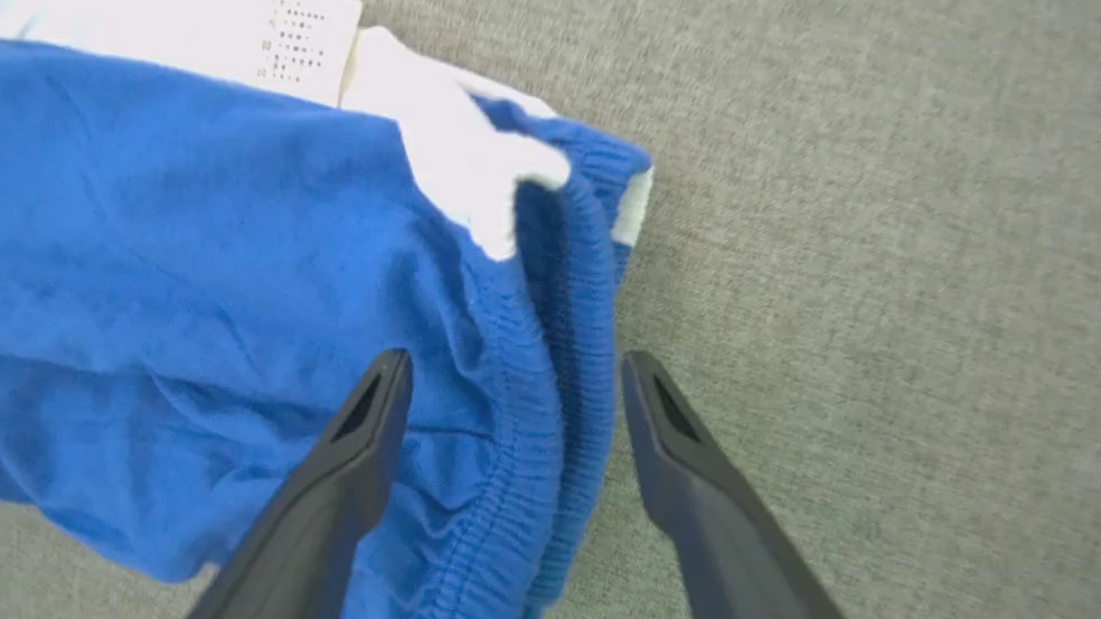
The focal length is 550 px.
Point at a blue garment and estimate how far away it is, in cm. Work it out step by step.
Location: (130, 245)
Endpoints: (139, 569), (230, 84)
Apparent span = sqrt((230 - 139)**2 + (569 - 84)**2) = 493 px
Actual span ~ 12.0 cm
Depth = focal length * actual span / apparent span = 550 * 12.0 / 493 = 13.4 cm
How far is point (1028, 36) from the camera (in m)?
0.139
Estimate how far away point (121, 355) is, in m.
0.129
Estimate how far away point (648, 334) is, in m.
0.137
